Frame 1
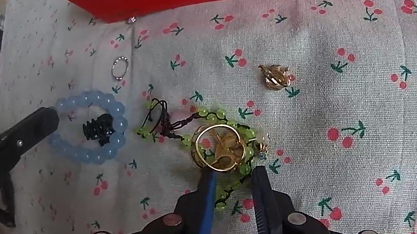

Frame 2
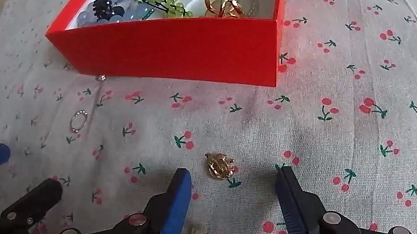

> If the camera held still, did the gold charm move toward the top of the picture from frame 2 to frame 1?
Yes.
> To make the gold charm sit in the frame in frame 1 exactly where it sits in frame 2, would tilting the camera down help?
No.
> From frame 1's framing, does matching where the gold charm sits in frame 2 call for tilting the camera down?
No.
